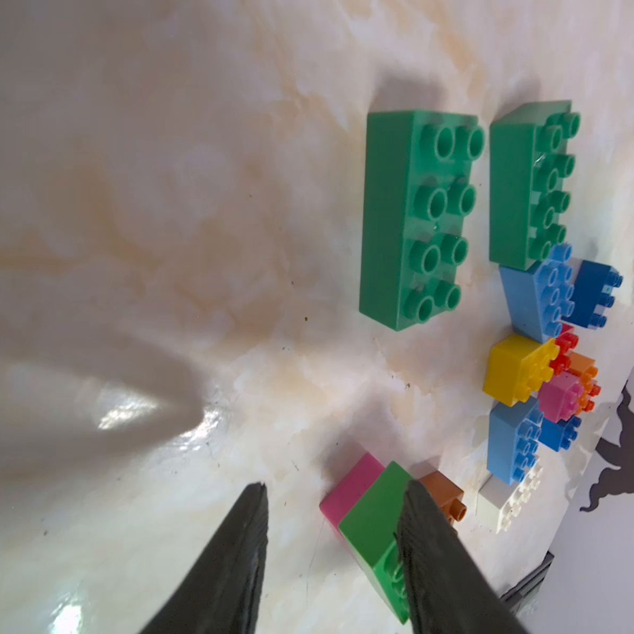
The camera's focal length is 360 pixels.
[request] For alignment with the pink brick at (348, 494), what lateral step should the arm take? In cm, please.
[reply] 0.8 right
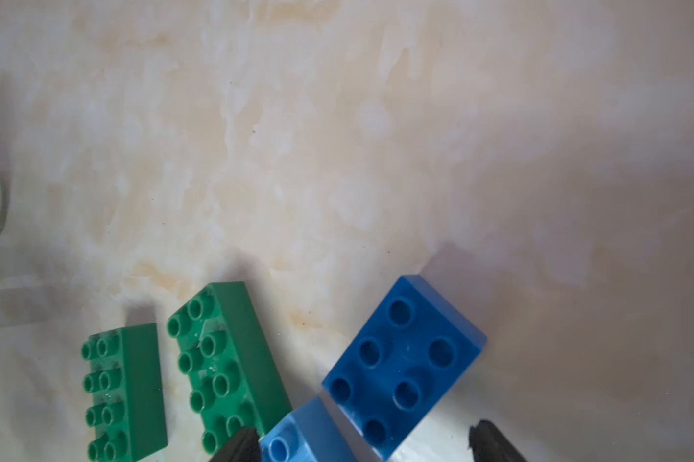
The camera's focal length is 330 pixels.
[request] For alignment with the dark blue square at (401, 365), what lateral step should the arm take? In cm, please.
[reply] 1.1 right
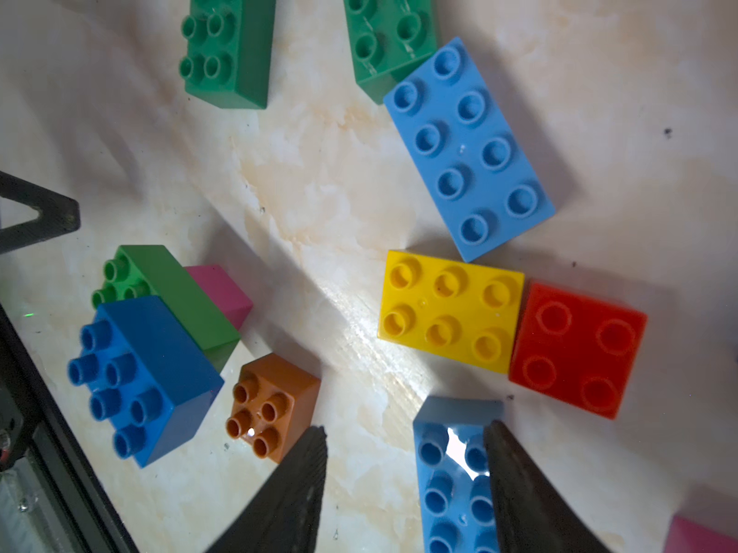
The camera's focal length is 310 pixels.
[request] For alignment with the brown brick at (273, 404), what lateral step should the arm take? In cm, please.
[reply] 5.7 left
